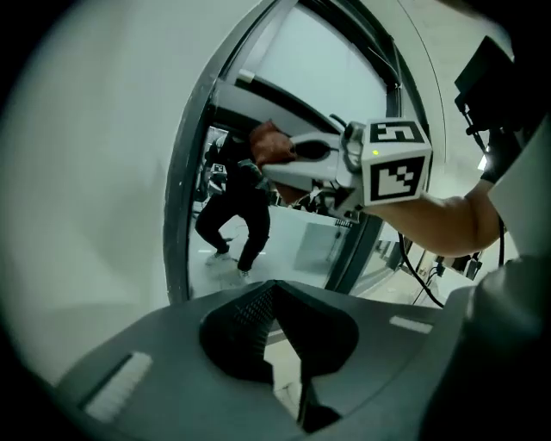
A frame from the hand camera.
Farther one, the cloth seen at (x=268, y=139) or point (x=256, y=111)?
I think point (x=256, y=111).
